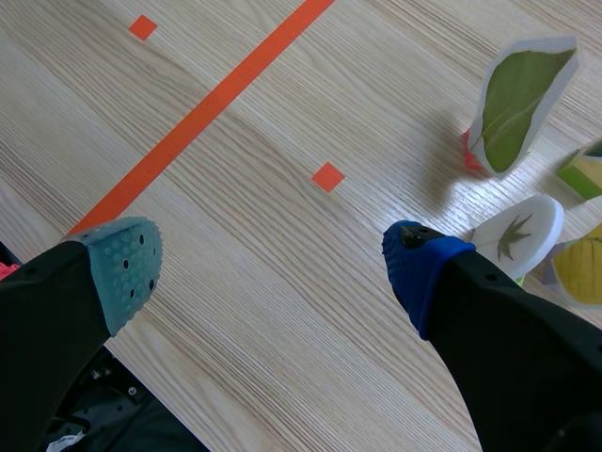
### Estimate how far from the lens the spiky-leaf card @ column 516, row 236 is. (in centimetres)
23.7

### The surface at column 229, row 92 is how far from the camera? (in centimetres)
32.3

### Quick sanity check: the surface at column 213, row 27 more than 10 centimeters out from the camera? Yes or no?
yes

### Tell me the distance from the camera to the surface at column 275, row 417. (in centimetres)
26.8

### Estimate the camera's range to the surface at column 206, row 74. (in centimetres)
32.6

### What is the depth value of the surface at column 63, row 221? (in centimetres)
29.3

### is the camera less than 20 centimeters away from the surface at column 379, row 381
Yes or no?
no

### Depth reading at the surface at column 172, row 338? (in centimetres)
27.7

